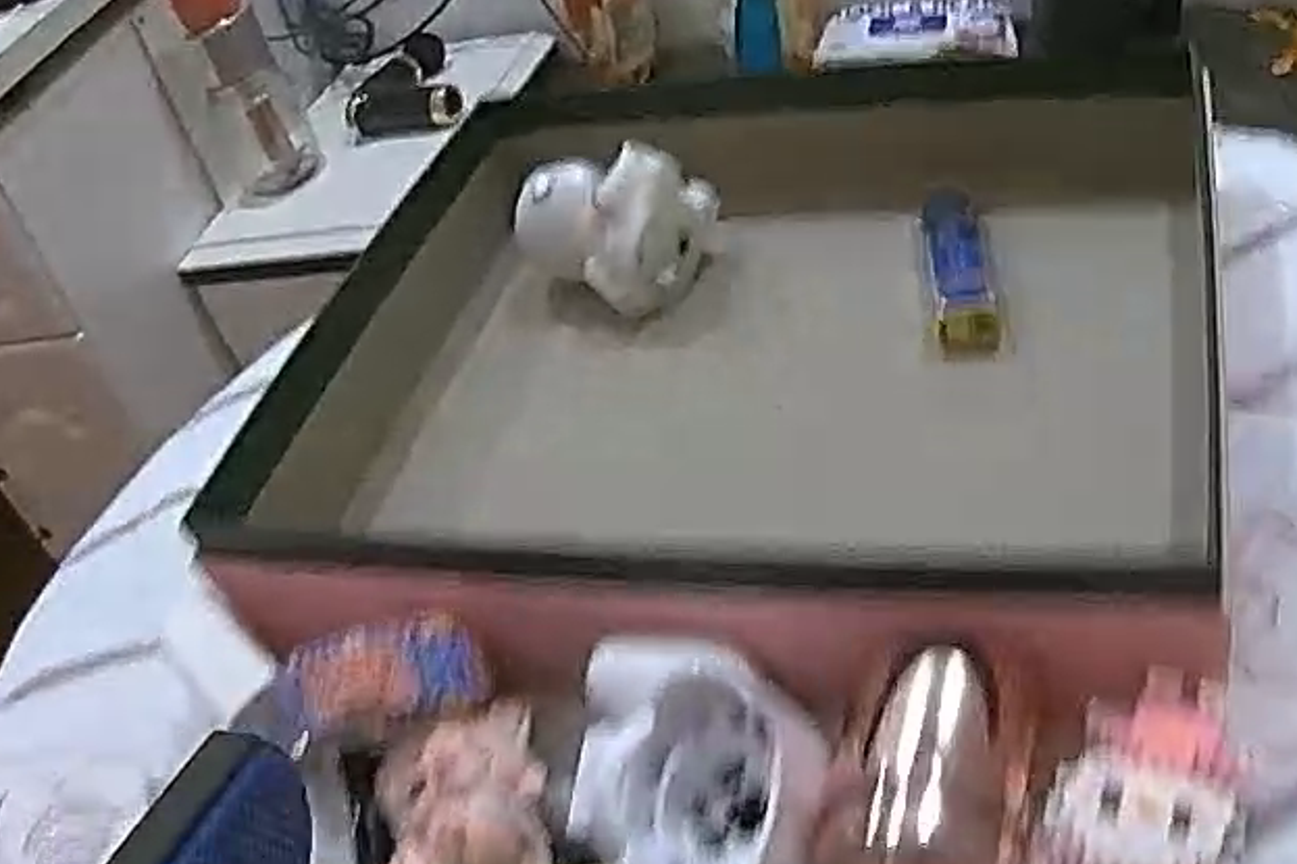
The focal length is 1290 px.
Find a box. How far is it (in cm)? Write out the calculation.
Pixel: (773, 467)
Endpoints: (252, 412), (1217, 374)
Apparent size = sqrt((1217 - 252)^2 + (412 - 374)^2) = 966 px
True size ≈ 29.7 cm
Distance = focal length * true size / apparent size = 1290 * 29.7 / 966 = 39.7 cm
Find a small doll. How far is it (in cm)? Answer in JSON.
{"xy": [1143, 825], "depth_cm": 25.3}
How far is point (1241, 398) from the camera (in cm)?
37.1
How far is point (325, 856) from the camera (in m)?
0.306
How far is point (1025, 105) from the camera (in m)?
0.451
